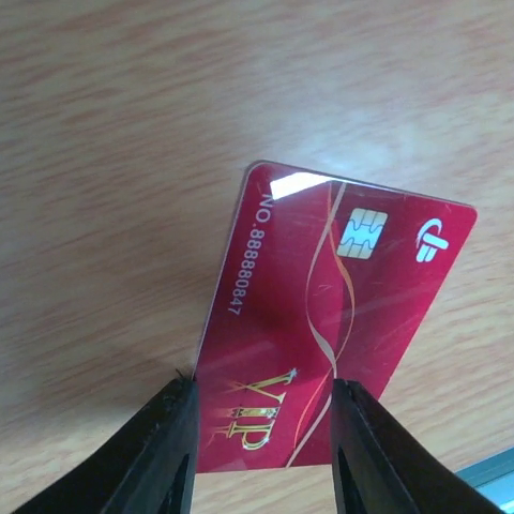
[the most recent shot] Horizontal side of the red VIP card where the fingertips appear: left
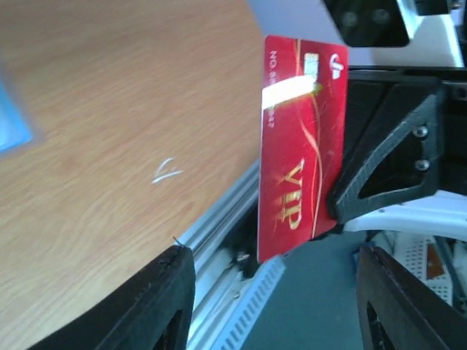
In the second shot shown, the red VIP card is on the right.
